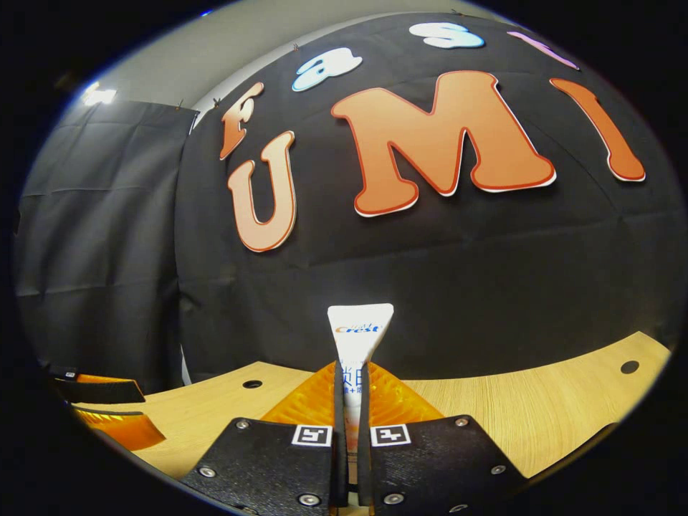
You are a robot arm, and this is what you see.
Prompt: i need the depth for the point at (x=196, y=375)
Give it in millimeters. Answer in a sentence.
Response: From the lens, the point at (x=196, y=375) is about 643 mm away.

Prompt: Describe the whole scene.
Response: A fisheye view shows a black gripper holding a white Crest tube above a light wooden table. Behind it hangs a black curtain decorated with large colourful letters, including orange ones spelling UMI. A bright light shines at the upper left.

Prompt: Would you say the point at (x=446, y=183) or the white toothpaste tube near (x=358, y=331) is farther from the camera? Answer in a sentence.
Response: Of the point at (x=446, y=183) and the white toothpaste tube near (x=358, y=331), the one farther from the camera is the point at (x=446, y=183).

Prompt: Checking: how far is the point at (x=352, y=102) from my camera right now (millimeters)? Answer in a sentence.
Response: The point at (x=352, y=102) lies at roughly 387 mm from the camera.

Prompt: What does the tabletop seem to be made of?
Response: The tabletop seems to be made of light-coloured wood or a wood-look laminate.

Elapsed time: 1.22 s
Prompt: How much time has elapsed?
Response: The elapsed time is 1.22 s.

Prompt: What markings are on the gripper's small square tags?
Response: They have black-and-white blocky patterns, like fiducial markers.

